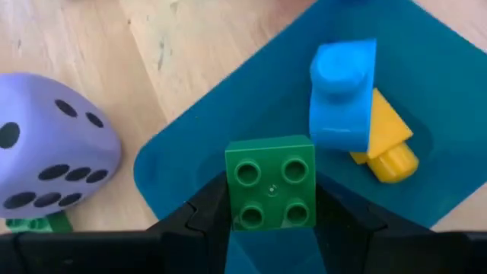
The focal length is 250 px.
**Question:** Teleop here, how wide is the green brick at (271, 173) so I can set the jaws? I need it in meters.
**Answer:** 0.032 m

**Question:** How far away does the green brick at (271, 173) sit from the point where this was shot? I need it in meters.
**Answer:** 0.089 m

